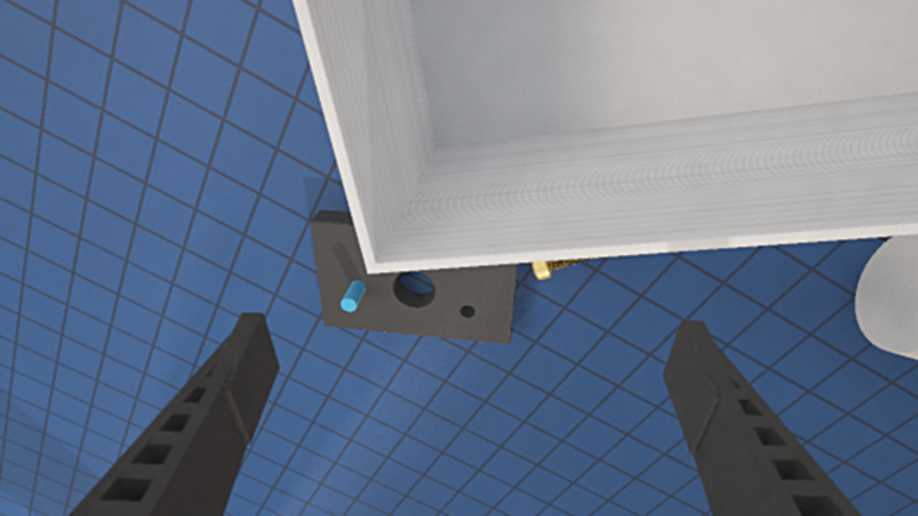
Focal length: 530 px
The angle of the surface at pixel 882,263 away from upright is 0°.
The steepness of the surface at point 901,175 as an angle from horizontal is 90°.
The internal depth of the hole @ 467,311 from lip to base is 0.005 m.
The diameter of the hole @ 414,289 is 0.019 m.
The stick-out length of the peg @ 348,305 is 0.014 m.
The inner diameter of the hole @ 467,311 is 0.007 m.
